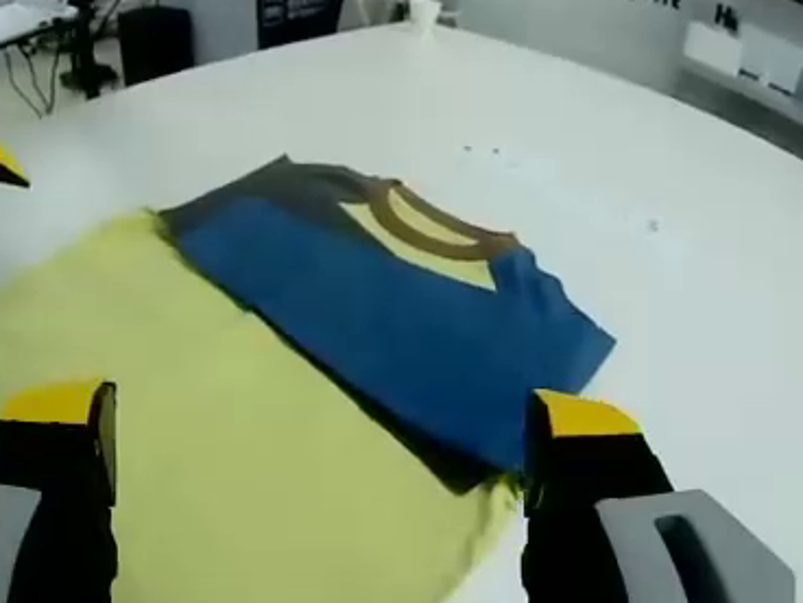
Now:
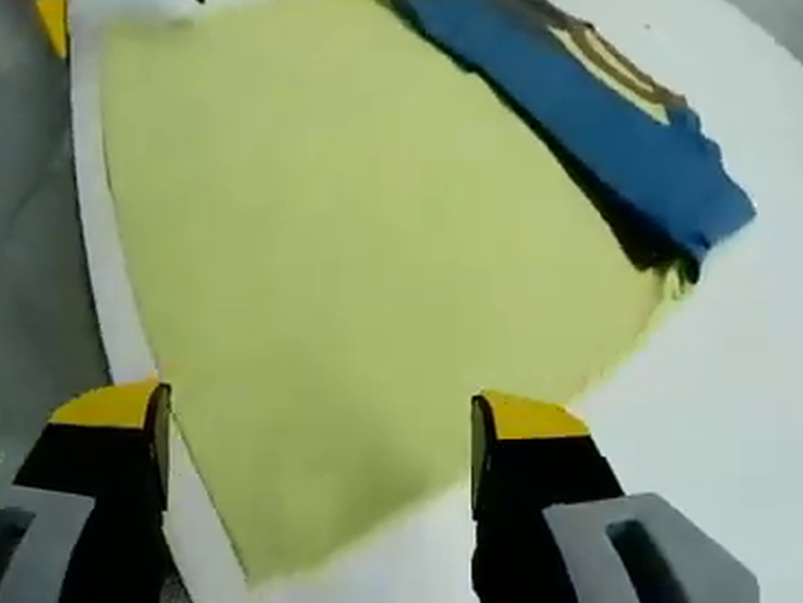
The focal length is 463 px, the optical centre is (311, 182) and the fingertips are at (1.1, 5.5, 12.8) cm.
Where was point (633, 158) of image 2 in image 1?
[443, 364]
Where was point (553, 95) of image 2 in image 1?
[338, 315]
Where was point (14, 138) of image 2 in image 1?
out of view
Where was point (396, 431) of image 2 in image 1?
out of view
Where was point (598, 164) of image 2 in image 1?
[394, 400]
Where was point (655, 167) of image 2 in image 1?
[472, 363]
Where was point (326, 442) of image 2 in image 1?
out of view
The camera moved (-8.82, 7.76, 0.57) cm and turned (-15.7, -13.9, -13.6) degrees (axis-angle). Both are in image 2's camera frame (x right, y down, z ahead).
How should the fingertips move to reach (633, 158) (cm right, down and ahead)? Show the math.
Match in image 1: (443, 364)
Lens distortion: too large to triangulate
Depth ≈ 24.7 cm
Right of the camera ≈ 20.9 cm
Down from the camera ≈ -1.6 cm
Offset = (right, down, depth) - fingertips = (20.9, -1.6, 24.7) - (1.1, 5.5, 12.8) = (19.8, -7.1, 11.9) cm
Between the fingers? no
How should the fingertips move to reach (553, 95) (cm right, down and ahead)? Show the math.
Match in image 1: (338, 315)
Lens distortion: too large to triangulate
Depth ≈ 28.9 cm
Right of the camera ≈ 16.9 cm
Down from the camera ≈ -6.1 cm
Offset = (right, down, depth) - fingertips = (16.9, -6.1, 28.9) - (1.1, 5.5, 12.8) = (15.8, -11.6, 16.1) cm
Between the fingers? no
